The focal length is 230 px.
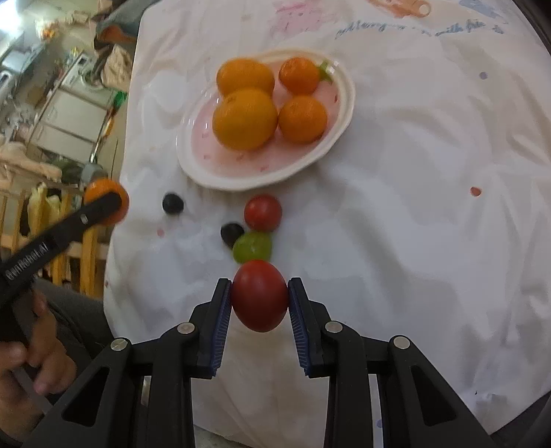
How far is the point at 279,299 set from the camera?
0.109 metres

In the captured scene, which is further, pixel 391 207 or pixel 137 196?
pixel 137 196

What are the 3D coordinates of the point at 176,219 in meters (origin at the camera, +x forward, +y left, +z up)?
(0.236, 0.109, 0.005)

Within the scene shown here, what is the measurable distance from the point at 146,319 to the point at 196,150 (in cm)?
19.9

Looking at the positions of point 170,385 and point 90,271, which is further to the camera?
point 90,271

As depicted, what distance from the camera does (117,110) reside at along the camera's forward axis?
183.3cm

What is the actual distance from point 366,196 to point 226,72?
0.189 m

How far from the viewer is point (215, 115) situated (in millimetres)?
188

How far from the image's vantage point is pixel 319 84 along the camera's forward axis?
207 millimetres

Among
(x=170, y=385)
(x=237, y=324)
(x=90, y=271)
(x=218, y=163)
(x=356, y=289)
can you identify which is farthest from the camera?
(x=90, y=271)

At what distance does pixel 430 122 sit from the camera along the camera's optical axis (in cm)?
14.6

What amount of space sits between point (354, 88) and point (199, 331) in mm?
235

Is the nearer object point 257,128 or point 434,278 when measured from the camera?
point 434,278

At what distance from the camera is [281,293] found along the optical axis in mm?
111

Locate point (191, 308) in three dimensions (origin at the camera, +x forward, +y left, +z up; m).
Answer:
(0.195, 0.078, -0.080)

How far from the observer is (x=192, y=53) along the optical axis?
0.312 metres

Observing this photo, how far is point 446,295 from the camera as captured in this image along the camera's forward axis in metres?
0.105

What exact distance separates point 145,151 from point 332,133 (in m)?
0.258

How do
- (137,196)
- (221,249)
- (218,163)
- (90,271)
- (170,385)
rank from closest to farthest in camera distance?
(170,385)
(221,249)
(218,163)
(137,196)
(90,271)

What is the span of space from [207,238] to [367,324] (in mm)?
162

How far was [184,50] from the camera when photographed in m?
0.319

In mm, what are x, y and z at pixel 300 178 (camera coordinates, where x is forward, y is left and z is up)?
(195, -22, 40)

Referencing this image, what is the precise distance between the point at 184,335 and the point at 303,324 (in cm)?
4.4
